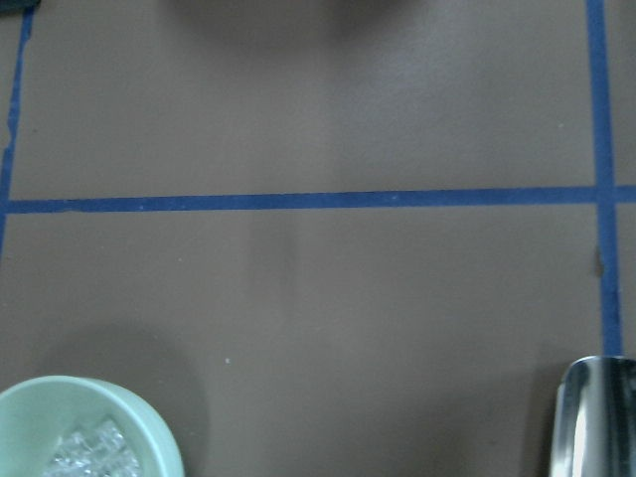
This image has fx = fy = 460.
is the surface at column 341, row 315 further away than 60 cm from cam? No
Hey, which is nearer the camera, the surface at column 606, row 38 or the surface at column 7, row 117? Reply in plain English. In this photo, of the surface at column 606, row 38 and the surface at column 7, row 117, the one closer to the camera is the surface at column 606, row 38.
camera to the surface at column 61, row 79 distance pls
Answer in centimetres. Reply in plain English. From the lens, the surface at column 61, row 79 is about 34.2 cm away.
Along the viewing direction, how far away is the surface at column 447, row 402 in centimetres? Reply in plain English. The distance between the camera and the surface at column 447, row 402 comes out to 26.1 cm.
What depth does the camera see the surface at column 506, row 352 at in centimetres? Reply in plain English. The z-distance from the camera to the surface at column 506, row 352 is 25.9 cm.
